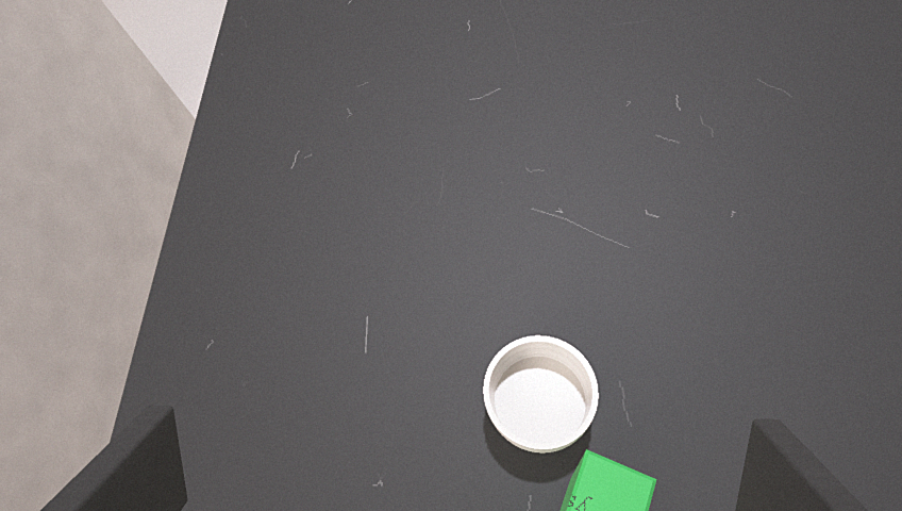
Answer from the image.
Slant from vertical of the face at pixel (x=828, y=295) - 90°
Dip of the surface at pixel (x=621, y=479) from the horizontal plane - 0°
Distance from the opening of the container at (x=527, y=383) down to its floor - 1.5 cm
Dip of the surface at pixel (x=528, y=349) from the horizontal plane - 86°
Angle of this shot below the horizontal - 61°
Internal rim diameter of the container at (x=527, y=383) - 3.5 cm
